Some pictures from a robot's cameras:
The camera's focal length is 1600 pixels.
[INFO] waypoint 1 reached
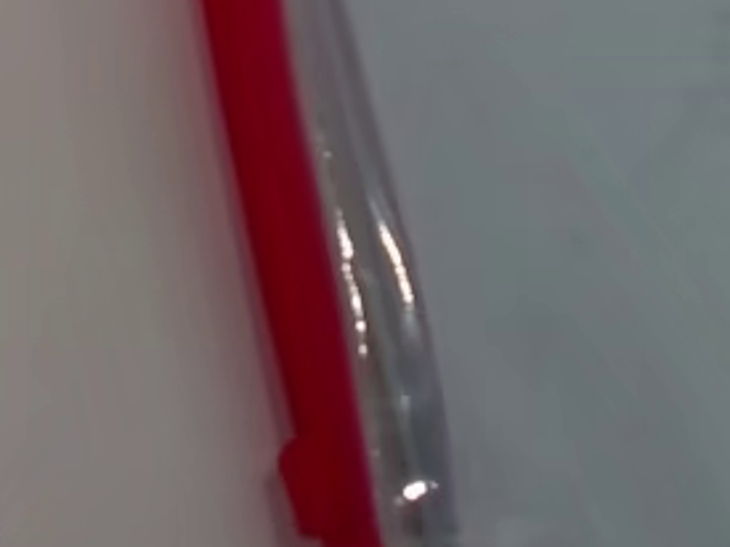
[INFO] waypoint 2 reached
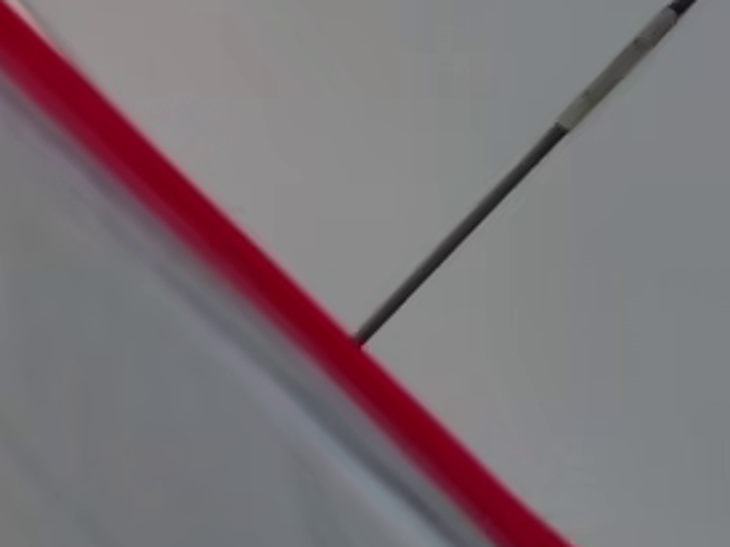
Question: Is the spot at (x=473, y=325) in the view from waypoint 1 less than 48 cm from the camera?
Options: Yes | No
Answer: Yes

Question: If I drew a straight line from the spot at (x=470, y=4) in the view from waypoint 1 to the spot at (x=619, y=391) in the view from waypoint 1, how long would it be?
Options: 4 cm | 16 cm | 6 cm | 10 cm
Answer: 6 cm

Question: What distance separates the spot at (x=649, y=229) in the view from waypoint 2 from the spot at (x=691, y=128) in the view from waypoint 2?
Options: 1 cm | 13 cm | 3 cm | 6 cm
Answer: 3 cm

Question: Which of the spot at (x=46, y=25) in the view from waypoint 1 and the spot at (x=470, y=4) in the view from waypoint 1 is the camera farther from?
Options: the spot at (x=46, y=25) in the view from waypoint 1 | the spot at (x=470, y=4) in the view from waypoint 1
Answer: the spot at (x=470, y=4) in the view from waypoint 1

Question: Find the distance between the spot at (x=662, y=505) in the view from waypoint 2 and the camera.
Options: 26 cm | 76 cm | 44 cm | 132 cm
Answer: 44 cm

